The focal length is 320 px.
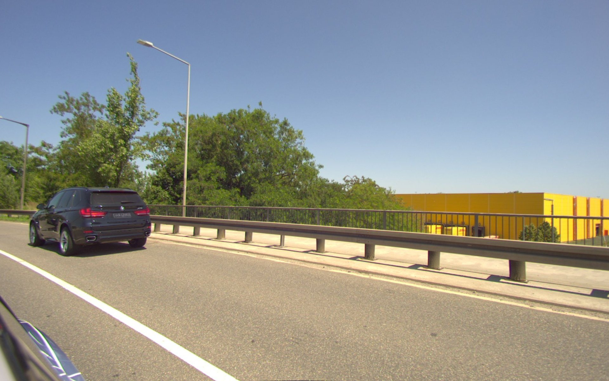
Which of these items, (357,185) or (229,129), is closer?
(229,129)

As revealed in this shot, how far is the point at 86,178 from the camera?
2609 cm

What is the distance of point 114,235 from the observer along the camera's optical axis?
7295mm

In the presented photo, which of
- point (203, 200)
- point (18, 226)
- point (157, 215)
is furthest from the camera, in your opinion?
point (18, 226)

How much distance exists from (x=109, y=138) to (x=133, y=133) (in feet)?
4.94

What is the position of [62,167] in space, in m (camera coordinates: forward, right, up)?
(23.87, -17.95, 1.61)

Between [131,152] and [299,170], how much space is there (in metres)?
12.1

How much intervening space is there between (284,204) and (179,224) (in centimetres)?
962

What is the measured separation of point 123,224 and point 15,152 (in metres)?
65.1

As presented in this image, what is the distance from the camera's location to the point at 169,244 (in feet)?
33.5

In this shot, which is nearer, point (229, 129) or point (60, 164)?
point (229, 129)

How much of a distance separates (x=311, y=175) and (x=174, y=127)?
47.7 feet

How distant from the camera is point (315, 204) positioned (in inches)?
837

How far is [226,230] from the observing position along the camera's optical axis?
31.0ft

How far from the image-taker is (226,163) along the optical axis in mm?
23257

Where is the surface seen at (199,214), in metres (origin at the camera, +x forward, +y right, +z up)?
(15.49, -4.92, -1.20)

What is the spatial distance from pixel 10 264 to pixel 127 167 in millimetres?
17194

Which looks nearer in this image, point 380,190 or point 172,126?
point 172,126

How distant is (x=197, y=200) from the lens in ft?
55.8

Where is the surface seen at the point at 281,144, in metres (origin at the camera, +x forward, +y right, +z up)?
(23.16, -1.34, 3.21)

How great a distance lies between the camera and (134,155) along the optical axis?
2133 centimetres

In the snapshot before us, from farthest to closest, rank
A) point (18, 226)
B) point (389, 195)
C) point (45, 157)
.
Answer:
point (389, 195)
point (45, 157)
point (18, 226)

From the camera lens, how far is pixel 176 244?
33.3 feet
